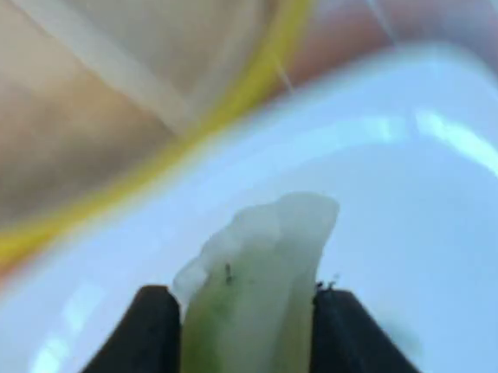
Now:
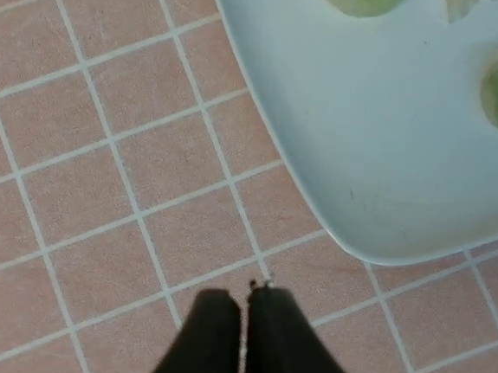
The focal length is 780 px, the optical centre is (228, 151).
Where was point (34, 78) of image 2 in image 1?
out of view
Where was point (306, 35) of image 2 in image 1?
out of view
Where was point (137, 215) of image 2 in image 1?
out of view
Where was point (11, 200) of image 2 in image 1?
out of view
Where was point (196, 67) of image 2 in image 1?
out of view
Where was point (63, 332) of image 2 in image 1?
out of view
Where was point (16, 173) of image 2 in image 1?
out of view
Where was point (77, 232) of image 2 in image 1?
out of view
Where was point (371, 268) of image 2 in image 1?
out of view
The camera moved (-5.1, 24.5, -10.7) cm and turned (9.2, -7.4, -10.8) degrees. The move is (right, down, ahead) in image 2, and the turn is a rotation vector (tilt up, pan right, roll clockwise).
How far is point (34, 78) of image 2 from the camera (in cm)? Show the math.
Match in image 1: out of view, so can't triangulate
Depth ≈ 38.3 cm
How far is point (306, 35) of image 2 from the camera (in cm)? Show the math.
Match in image 1: out of view, so can't triangulate
Depth ≈ 38.5 cm
